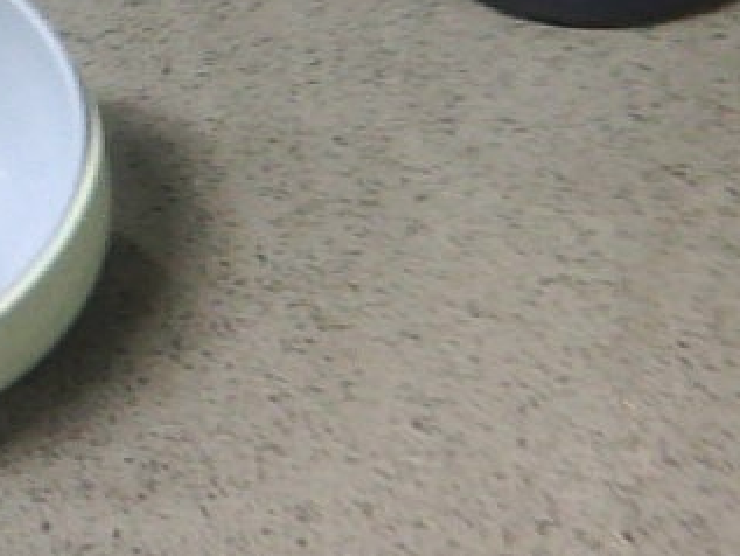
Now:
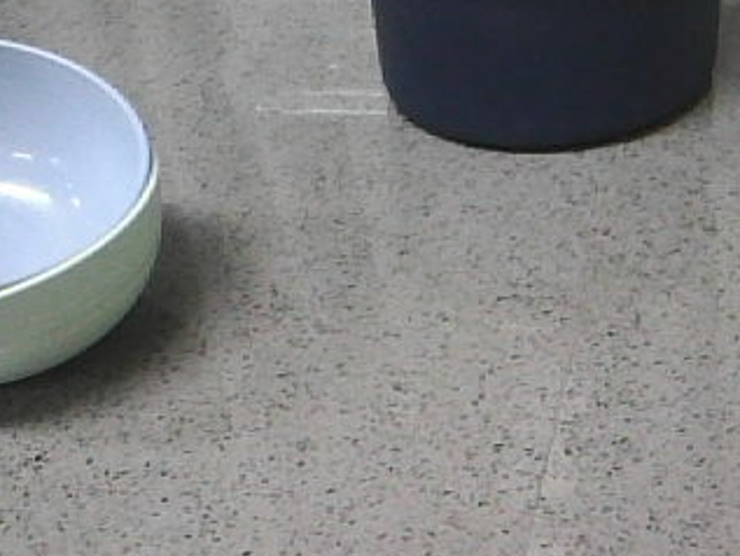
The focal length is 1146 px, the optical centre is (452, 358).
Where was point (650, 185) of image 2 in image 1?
[739, 91]
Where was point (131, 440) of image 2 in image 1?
[95, 495]
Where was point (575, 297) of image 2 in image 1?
[639, 283]
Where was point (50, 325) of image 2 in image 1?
out of view
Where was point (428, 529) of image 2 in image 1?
out of view
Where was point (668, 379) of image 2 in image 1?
out of view
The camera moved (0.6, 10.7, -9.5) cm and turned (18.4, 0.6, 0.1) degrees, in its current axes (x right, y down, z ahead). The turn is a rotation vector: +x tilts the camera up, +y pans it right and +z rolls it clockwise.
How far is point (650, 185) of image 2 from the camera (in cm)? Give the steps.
In image 1: (739, 91)
Lens distortion: small
Corrected for the turn = (739, 91) rotated by (-18.4, -0.6, -0.1) degrees = (720, 464)
Parallax in y = 464 - 185 = 279 px
Pixels from centre = 464 - 358 = 106 px
Depth = (focal length * move down - pixels from centre * move ahead) / parallax = (1146 * 10.7 - 106 * (-9.5)) / 279 = (12262.2 - (-1007)) / 279 = 13269.2 / 279 = 47.6 cm
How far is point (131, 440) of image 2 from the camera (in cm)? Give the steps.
In image 1: (95, 495)
Lens distortion: small
Corrected for the turn = (95, 495) rotated by (-18.4, -0.6, -0.1) degrees = (47, 900)
Parallax in y = 900 - 440 = 460 px
Pixels from centre = 900 - 358 = 542 px
Depth = (focal length * move down - pixels from centre * move ahead) / parallax = (1146 * 10.7 - 542 * (-9.5)) / 460 = (12262.2 - (-5149)) / 460 = 17411.2 / 460 = 37.9 cm
